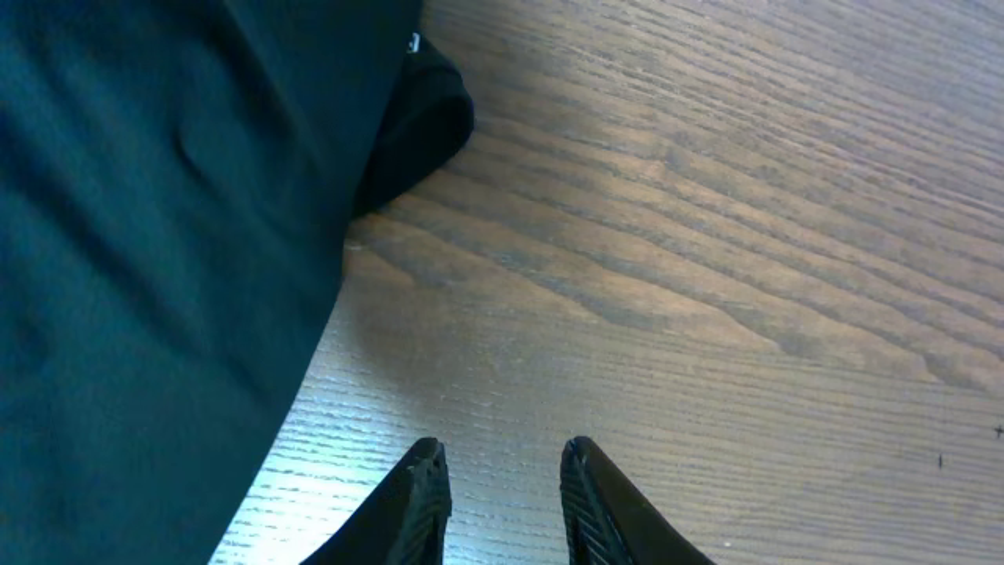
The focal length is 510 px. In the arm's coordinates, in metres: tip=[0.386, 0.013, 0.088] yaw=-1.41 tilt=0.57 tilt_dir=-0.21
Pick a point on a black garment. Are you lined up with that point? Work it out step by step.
Black garment: pixel (196, 110)
Going straight down, the gripper lands at: (442, 392)
Error right in the image ≈ -0.078 m
Error up in the image ≈ 0.089 m
Image right, in the arm's axes = (cos(yaw), sin(yaw)) = (cos(-1.41), sin(-1.41)) = (0.160, -0.987)
Image up, in the arm's axes = (-sin(yaw), cos(yaw)) = (0.987, 0.160)
Move = error right * image right + error up * image up = -0.078 * (0.160, -0.987) + 0.089 * (0.987, 0.160) = (0.075, 0.091) m
New position = tip + move = (0.386, 0.013) + (0.075, 0.091) = (0.461, 0.104) m
Distance to move = sqrt(0.075^2 + 0.091^2) = 0.118 m
Lined up (within 0.02 m)? 0.118 >= 0.02, so no
